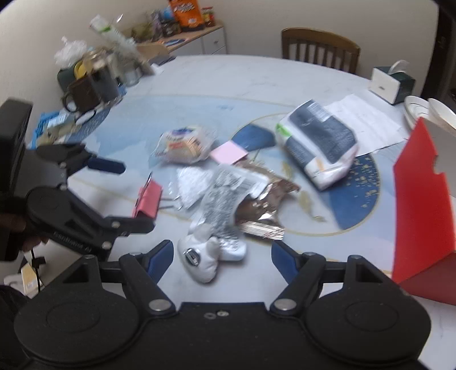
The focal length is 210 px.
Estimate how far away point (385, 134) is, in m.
0.312
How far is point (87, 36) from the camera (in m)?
0.548
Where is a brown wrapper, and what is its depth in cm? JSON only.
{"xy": [257, 216], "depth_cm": 21.8}
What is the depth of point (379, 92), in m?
0.395
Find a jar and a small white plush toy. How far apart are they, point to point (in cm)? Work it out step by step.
Jar: at (208, 13), depth ≈ 90.0 cm
Small white plush toy: at (198, 249), depth ≈ 19.6 cm
Offset across the image ≈ 111.1 cm
Depth offset = 90.0 − 19.6 = 70.4 cm
Total distance = √(offset across the image² + depth offset²) = √(111.1² + 70.4²) = 131.5 cm
